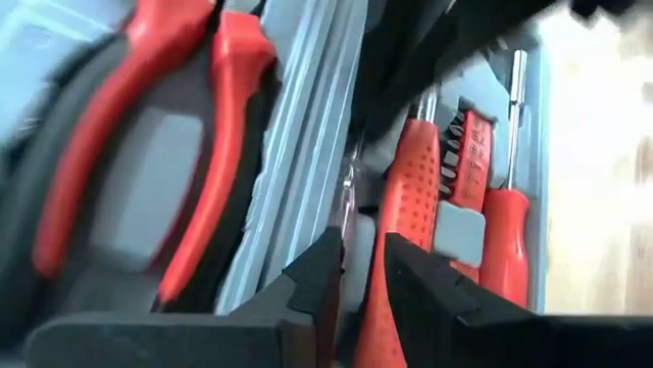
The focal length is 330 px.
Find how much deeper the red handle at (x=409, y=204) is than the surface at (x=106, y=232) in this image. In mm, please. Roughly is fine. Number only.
34
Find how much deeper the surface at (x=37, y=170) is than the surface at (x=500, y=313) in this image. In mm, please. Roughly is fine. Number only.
22
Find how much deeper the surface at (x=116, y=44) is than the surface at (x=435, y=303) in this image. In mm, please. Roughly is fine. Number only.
27
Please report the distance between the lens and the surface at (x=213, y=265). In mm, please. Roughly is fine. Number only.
93
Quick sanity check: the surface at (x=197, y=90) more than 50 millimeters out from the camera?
yep
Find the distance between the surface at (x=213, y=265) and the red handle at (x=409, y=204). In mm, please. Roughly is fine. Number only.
69
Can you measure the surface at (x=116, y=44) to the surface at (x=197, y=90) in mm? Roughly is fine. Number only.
23
